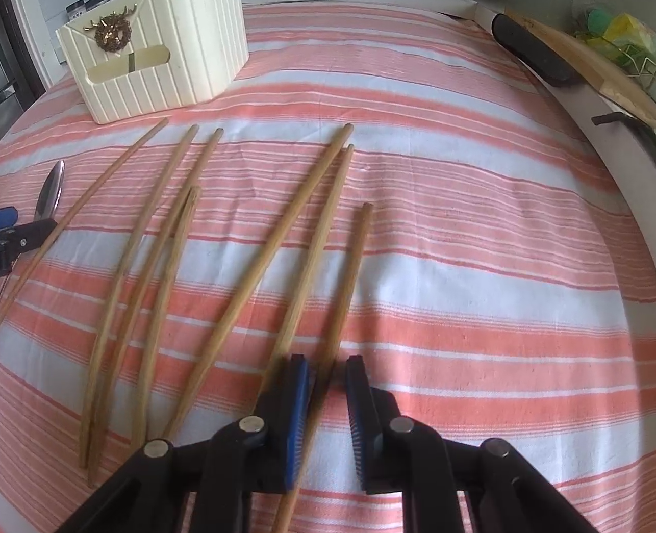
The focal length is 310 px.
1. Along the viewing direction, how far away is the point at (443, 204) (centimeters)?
16.9 cm
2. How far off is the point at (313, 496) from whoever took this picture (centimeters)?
9.5 cm
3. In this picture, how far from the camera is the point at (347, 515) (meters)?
0.090 m
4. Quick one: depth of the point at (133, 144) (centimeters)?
20.7 cm
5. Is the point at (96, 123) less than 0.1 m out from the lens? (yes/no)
No
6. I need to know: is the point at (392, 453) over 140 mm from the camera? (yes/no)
No
